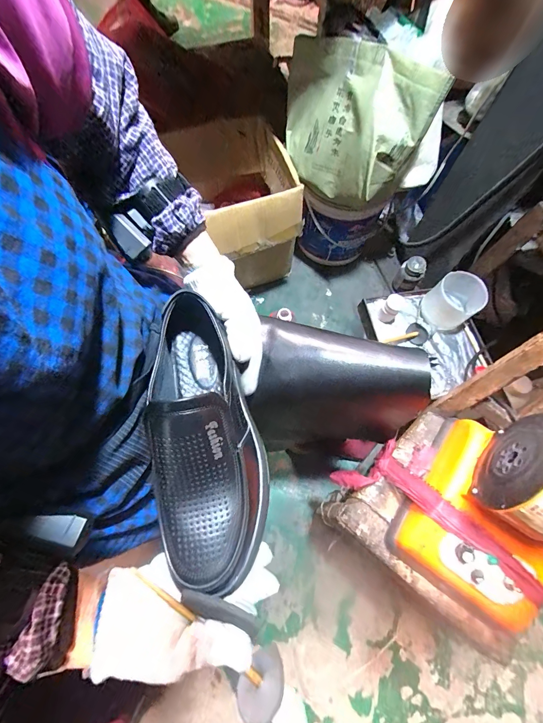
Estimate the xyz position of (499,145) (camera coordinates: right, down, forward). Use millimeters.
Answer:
(440, -417, 601)

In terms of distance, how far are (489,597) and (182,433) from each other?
46.6cm

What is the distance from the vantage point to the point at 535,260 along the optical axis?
27.66 inches

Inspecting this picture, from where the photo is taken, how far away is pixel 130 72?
0.296m

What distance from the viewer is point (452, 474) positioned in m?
0.441

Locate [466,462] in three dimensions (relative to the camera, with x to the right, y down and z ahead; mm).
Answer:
(275, 143, 440)

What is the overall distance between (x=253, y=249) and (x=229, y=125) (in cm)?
37.5

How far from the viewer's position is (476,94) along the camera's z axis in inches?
22.59

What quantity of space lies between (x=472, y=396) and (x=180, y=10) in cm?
230.4

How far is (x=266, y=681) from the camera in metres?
0.263

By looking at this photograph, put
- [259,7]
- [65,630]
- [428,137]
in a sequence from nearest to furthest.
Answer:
1. [65,630]
2. [428,137]
3. [259,7]

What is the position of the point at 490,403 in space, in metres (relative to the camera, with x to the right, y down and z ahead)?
(0.351, 0.067, 0.499)

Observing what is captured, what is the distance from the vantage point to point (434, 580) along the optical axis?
449 mm

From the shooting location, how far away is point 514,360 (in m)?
0.422

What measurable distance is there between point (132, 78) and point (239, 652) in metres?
0.507

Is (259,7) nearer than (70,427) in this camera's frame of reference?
No

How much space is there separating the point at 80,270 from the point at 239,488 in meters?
0.216

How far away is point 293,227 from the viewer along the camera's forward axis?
728mm

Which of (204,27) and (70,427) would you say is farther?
(204,27)

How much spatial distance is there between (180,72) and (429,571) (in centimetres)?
124.7

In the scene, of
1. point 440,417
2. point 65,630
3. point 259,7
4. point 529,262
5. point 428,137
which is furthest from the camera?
point 259,7

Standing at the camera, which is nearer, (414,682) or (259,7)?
(414,682)

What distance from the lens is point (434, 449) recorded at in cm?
51.1
